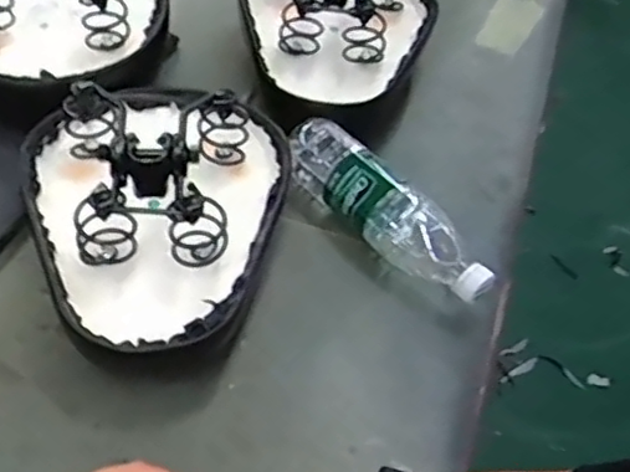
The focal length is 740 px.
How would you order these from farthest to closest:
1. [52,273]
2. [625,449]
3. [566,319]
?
[566,319], [625,449], [52,273]

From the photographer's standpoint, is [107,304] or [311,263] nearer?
[107,304]

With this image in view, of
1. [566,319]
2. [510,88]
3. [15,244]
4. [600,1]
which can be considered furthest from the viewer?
[600,1]

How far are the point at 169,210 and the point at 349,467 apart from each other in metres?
0.230

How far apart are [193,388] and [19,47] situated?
404 millimetres

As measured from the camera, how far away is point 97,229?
55.7cm

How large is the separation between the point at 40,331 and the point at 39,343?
0.013 m

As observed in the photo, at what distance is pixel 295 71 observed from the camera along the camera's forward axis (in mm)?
764

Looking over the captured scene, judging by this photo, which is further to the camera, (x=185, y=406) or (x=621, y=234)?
(x=621, y=234)

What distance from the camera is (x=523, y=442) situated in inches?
52.84

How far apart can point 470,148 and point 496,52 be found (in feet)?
0.619

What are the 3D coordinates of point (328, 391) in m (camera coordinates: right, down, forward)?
(0.011, 0.123, 0.586)

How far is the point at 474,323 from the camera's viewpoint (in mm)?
650

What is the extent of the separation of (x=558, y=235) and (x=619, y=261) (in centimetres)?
13.8

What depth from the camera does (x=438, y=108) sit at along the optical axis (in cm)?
84.9

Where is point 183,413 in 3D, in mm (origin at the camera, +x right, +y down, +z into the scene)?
(-100, 134, 560)

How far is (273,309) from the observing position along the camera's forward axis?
2.029 feet

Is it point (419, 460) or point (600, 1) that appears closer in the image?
point (419, 460)

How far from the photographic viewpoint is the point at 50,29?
0.737 meters

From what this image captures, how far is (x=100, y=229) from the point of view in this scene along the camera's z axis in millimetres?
557

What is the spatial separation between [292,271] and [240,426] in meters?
0.149

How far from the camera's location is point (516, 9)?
1022 mm

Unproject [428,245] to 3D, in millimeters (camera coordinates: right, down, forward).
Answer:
(95, 8, 625)
